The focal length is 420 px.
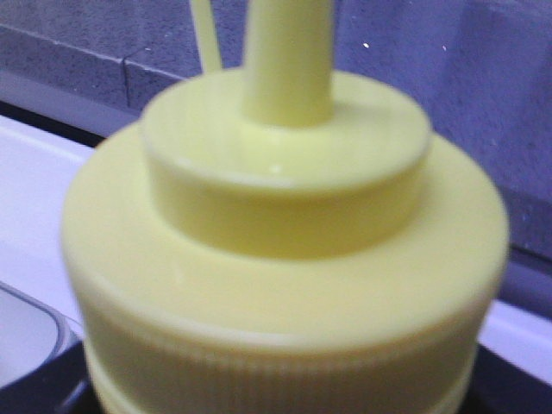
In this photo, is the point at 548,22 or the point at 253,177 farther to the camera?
the point at 548,22

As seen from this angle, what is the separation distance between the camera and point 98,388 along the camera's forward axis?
6.5cm

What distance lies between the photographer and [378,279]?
0.058m

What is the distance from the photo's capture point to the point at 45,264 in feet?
0.940

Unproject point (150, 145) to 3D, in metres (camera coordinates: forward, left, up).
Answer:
(0.064, 0.018, 0.008)

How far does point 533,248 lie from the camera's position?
281 mm

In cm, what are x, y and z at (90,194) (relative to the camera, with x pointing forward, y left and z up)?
(6.7, 2.9, 0.0)

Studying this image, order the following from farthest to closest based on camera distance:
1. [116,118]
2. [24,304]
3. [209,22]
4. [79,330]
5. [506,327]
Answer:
[116,118], [506,327], [79,330], [24,304], [209,22]

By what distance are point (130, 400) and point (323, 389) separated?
0.096 ft

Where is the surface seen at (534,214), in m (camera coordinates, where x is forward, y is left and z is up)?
(0.268, -0.163, -0.011)

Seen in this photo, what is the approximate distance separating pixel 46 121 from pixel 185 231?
0.403m

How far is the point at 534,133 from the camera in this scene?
1.061 ft

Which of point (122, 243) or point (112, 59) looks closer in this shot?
point (122, 243)

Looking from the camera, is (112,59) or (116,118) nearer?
(112,59)

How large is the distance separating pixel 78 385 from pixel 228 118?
0.046 metres

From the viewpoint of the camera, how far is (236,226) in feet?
0.194

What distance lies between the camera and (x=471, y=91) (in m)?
0.364

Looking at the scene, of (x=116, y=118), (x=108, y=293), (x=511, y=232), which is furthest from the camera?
(x=116, y=118)

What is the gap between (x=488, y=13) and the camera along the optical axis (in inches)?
22.19

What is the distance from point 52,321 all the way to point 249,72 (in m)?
0.203

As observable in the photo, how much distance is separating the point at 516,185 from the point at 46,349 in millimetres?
279

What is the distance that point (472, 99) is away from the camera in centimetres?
35.3

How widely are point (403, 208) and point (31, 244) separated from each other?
300mm
